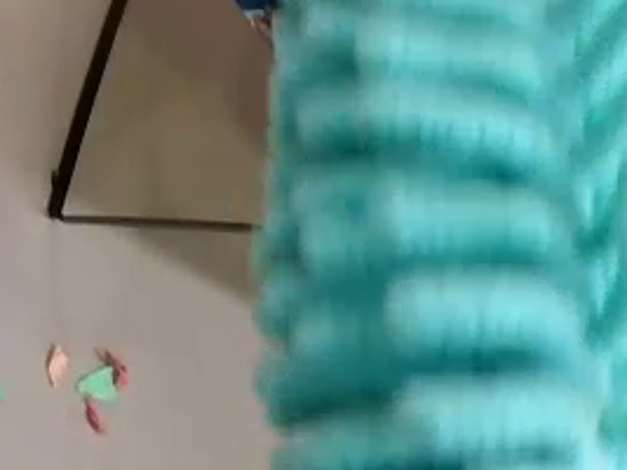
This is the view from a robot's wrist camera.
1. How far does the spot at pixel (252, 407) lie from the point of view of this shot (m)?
about 0.717 meters
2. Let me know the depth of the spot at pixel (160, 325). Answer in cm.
about 58.6 centimeters
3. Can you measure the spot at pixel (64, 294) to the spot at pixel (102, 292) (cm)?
about 3.7 centimeters
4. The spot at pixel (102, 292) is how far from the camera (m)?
about 0.525 meters
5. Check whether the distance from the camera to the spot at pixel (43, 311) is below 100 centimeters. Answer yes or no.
yes
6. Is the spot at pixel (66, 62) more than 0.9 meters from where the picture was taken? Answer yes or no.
no
